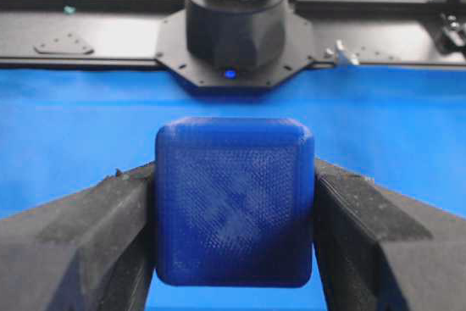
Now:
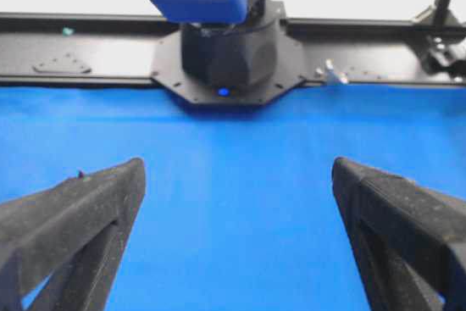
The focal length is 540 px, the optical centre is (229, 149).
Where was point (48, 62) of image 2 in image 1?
[49, 42]
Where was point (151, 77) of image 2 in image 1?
[155, 58]
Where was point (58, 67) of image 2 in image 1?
[60, 48]
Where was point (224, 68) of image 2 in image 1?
[231, 49]
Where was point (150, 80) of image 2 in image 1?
[155, 62]
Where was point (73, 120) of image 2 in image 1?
[75, 104]
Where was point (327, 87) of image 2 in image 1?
[337, 69]
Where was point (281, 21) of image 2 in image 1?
out of view
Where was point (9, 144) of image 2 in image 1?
[10, 129]
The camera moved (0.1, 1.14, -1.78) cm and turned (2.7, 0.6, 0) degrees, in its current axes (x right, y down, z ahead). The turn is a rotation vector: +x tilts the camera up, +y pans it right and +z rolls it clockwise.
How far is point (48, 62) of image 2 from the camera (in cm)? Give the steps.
Match in image 1: (49, 42)
Lens distortion: small
With the camera's turn undone = (49, 42) rotated by (-2.7, -0.6, 0) degrees = (44, 68)
Parallax in y = 68 - 62 = 6 px, too small to triangulate
Depth by eye ≈ 73.8 cm
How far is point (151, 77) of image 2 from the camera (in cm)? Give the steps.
Match in image 1: (155, 58)
Lens distortion: small
With the camera's turn undone = (155, 58) rotated by (-2.7, -0.6, 0) degrees = (150, 84)
Parallax in y = 84 - 77 = 7 px, too small to triangulate
Depth by eye ≈ 67.7 cm
